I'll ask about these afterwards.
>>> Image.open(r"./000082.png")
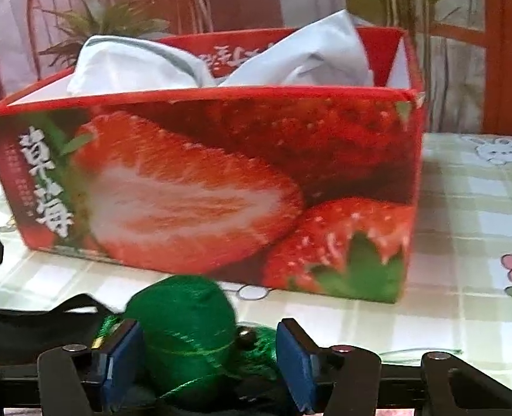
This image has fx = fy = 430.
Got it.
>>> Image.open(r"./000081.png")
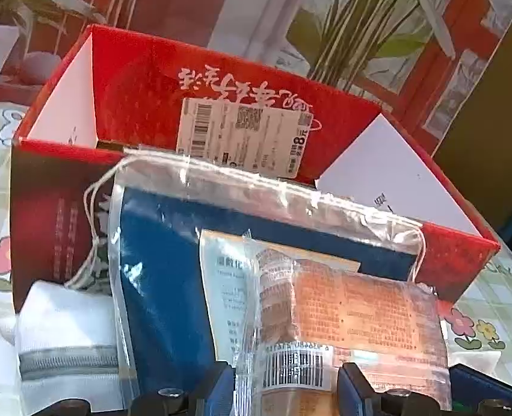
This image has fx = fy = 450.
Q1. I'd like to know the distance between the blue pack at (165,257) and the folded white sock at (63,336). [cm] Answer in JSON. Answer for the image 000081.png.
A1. {"value_cm": 5.5}

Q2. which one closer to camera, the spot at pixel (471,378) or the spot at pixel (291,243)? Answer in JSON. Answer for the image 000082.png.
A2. {"value": "spot at pixel (471,378)"}

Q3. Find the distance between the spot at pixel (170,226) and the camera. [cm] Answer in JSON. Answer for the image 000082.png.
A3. {"value_cm": 27.7}

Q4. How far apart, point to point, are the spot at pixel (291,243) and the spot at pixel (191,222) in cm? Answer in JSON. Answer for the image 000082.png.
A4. {"value_cm": 6.4}

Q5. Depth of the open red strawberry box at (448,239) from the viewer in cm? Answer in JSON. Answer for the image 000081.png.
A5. {"value_cm": 25.7}

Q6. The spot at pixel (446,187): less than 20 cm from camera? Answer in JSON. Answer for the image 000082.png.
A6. {"value": false}

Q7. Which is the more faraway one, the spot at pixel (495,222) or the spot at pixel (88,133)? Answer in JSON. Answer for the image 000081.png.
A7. {"value": "spot at pixel (495,222)"}

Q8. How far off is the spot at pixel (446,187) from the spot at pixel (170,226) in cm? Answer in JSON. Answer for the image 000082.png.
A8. {"value_cm": 25.0}

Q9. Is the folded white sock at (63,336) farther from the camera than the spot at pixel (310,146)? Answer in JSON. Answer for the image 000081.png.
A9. {"value": false}

